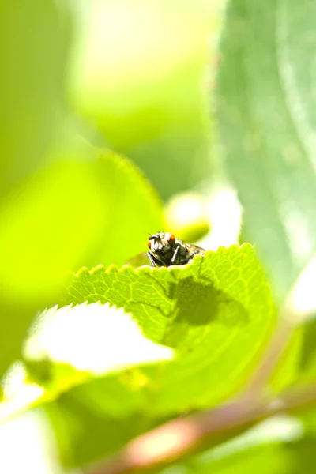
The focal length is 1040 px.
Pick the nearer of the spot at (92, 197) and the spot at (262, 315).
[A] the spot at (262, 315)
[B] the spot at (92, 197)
B
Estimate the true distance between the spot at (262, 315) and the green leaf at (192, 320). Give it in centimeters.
1.2 centimetres
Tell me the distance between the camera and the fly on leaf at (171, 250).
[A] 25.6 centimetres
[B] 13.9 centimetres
B
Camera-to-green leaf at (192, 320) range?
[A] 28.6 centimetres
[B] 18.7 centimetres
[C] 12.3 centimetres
C
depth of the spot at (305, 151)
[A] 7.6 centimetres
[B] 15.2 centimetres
B
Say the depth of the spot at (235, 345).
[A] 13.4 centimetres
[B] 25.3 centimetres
A
